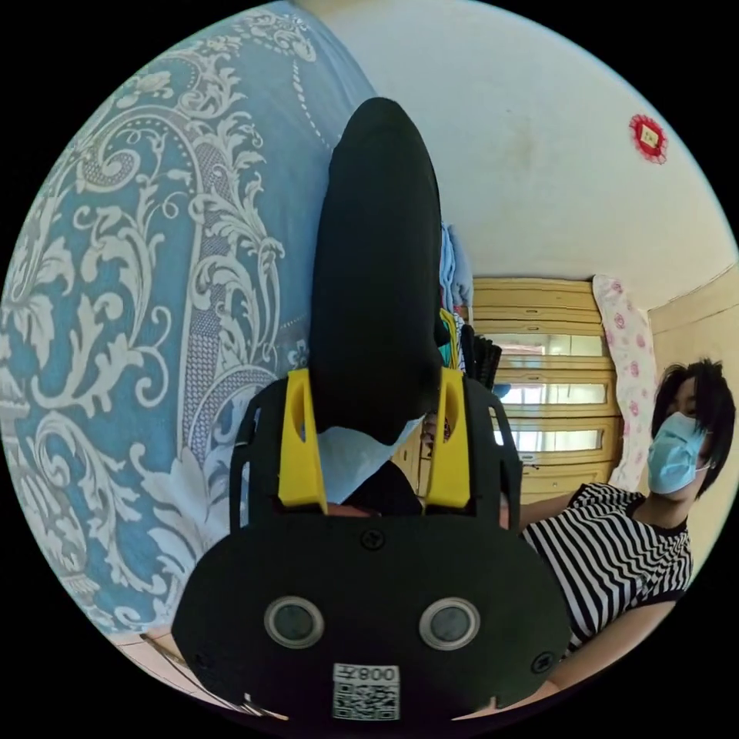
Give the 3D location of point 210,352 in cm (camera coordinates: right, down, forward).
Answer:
(-7.7, -1.0, 8.6)

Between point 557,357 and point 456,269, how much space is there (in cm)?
134.7

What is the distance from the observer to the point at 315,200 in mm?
152

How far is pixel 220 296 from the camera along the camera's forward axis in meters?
0.09

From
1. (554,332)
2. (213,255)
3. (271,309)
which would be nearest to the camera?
(213,255)

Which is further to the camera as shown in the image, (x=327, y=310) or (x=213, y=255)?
(x=327, y=310)

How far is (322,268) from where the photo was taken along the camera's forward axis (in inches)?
5.54

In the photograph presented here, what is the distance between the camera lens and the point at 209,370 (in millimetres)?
86

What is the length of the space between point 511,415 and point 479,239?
57.07 inches

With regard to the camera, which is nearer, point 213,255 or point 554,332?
point 213,255

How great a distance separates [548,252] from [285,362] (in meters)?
1.91

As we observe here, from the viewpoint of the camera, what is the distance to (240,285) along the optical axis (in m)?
0.10

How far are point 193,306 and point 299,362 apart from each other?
0.260 feet

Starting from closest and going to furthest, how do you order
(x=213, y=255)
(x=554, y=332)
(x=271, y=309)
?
(x=213, y=255) < (x=271, y=309) < (x=554, y=332)

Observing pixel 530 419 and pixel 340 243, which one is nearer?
pixel 340 243

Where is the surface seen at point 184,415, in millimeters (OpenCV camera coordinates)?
(-83, 18, 72)

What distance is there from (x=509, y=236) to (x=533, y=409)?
1.40 metres

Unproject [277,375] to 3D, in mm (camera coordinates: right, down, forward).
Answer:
(-59, 0, 127)

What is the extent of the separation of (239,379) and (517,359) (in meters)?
2.02

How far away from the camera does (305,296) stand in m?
0.15

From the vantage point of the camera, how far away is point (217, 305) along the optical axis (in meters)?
0.09

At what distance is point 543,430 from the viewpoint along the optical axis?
150.9 cm

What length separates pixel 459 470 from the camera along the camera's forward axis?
0.07m
